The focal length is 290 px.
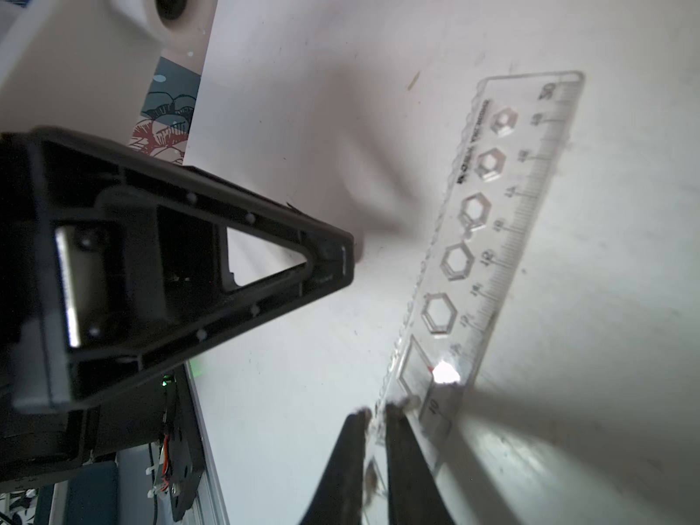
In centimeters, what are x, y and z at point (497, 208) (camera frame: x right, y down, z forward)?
(4.4, -1.5, 8.5)

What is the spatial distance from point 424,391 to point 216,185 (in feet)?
0.295

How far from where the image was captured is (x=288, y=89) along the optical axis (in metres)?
0.191

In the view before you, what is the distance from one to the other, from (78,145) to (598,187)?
11.9 centimetres

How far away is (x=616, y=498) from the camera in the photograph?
0.062 m

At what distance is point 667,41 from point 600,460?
89mm

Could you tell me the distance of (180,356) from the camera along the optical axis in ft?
0.279

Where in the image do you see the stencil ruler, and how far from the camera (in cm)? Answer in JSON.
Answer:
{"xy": [487, 218], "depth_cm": 8.7}

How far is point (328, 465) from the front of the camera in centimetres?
7.2

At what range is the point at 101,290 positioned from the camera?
76 millimetres

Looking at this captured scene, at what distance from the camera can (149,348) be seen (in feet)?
0.270

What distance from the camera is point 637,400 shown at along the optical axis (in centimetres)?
6.0

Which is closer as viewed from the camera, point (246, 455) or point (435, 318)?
point (435, 318)

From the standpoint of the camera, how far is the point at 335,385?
0.439ft

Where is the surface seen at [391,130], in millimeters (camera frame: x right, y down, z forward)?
(17, -50, 117)

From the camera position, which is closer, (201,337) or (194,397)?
(201,337)

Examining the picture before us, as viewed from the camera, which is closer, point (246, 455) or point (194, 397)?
point (246, 455)
